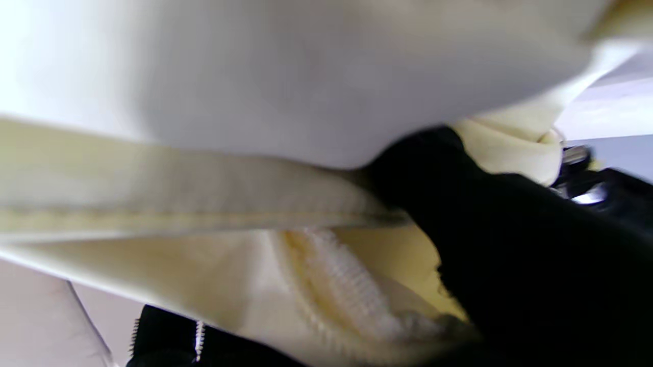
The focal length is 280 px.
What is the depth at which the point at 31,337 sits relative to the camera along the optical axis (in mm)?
327

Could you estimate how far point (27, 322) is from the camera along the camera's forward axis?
325mm

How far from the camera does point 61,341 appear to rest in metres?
0.34

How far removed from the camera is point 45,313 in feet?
1.10

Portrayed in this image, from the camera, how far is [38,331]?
13.03 inches

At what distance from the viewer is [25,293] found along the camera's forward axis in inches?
12.79
